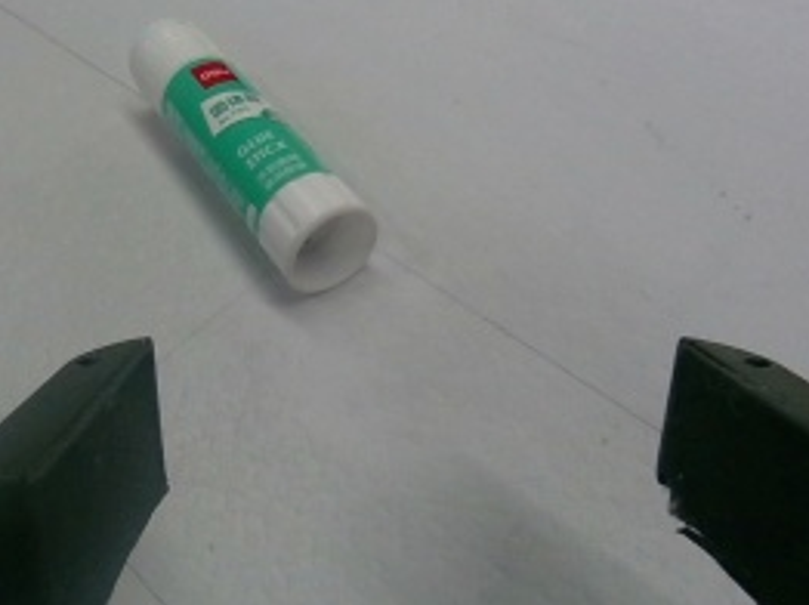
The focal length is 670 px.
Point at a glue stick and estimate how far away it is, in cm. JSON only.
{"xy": [310, 220], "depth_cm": 15.0}
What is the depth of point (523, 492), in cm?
13.9
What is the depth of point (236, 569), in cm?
13.2
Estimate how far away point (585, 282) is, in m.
0.17
